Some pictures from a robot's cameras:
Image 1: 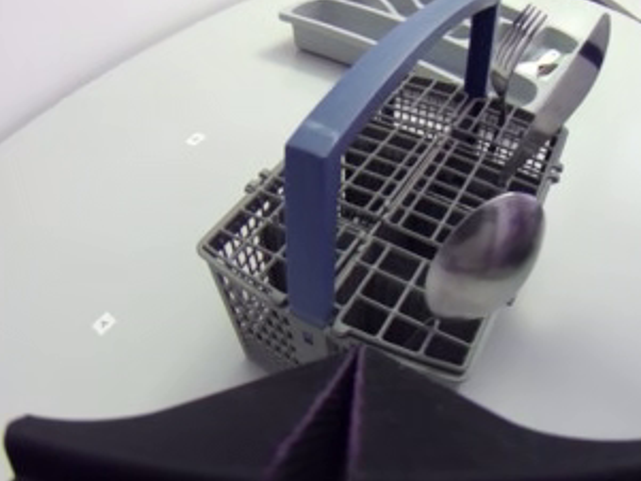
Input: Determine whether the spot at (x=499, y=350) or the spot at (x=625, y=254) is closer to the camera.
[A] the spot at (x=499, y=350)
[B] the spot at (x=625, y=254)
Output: A
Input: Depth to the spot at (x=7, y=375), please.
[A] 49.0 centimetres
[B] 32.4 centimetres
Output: B
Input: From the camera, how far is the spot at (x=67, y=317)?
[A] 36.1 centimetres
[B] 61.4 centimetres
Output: A
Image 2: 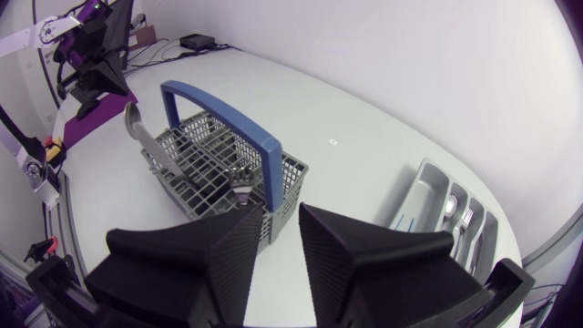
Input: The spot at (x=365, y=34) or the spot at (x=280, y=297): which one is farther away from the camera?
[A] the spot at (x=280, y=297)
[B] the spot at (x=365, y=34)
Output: B
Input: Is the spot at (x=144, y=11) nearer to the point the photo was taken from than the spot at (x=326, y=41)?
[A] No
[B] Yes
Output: A
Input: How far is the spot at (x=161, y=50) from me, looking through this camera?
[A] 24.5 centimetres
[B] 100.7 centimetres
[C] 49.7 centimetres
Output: B
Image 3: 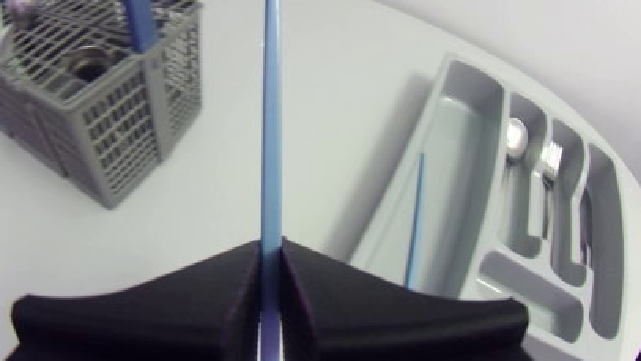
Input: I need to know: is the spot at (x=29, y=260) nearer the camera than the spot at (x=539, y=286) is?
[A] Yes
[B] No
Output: A
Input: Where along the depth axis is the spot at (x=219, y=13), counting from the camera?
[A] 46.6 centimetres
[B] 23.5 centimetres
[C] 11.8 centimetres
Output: A
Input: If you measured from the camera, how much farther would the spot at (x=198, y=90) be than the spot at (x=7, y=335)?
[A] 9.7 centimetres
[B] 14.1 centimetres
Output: B
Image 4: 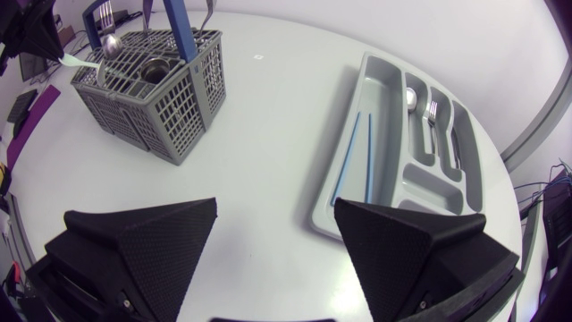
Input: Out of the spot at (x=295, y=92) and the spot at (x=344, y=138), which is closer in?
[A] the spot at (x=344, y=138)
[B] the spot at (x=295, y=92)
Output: A
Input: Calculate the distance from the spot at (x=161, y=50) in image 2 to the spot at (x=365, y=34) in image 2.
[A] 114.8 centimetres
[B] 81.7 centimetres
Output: A
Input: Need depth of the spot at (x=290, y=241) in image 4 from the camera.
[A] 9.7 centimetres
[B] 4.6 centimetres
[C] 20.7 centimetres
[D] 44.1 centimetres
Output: C
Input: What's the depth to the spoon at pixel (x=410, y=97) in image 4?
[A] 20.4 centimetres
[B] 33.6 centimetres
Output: B
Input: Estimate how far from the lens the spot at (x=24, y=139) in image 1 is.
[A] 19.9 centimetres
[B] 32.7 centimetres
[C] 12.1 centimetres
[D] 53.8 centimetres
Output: D
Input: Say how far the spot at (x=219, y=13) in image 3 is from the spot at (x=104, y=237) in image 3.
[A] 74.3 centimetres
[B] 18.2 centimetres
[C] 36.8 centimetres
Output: C
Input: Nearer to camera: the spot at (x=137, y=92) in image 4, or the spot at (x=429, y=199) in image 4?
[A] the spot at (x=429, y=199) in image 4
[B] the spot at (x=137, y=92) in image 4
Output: B
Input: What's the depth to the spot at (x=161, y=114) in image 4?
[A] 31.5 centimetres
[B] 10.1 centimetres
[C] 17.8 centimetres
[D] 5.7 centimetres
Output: C
